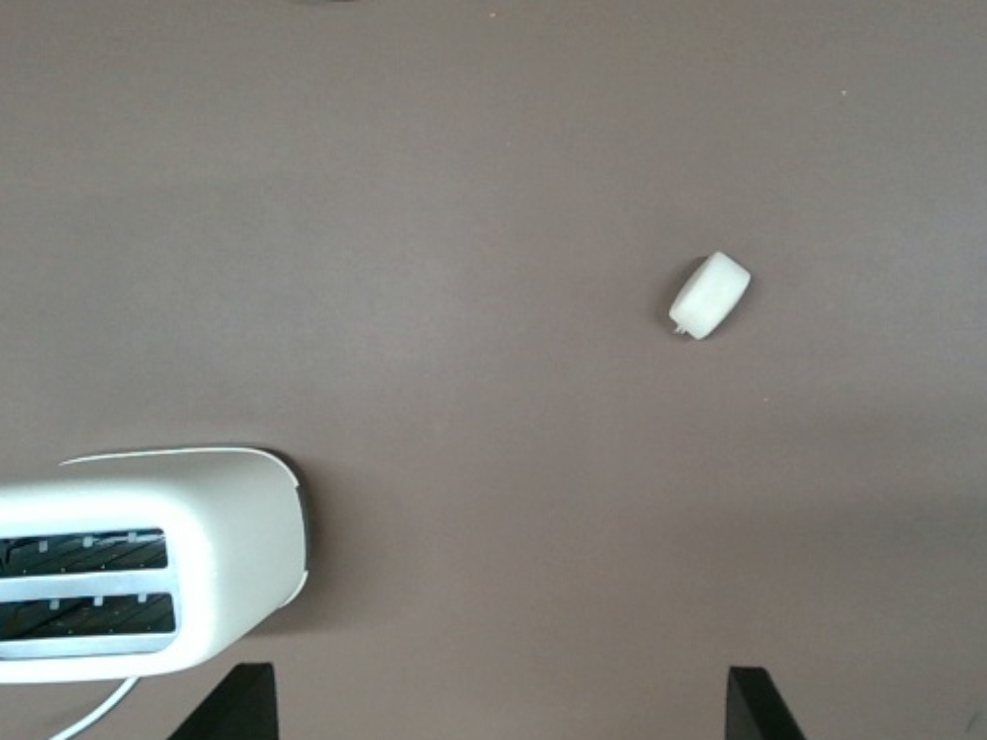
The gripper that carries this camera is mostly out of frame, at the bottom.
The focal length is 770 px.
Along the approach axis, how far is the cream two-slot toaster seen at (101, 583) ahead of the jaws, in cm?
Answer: 33.2 centimetres forward.
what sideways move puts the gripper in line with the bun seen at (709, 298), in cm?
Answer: 12.8 centimetres to the right, approximately.
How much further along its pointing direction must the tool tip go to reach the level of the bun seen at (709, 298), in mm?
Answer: About 413 millimetres along the axis.
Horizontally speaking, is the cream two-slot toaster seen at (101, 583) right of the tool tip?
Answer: no
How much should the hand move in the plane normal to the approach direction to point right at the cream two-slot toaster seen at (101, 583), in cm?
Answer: The gripper should go 28.6 centimetres to the left and 7.3 centimetres down.
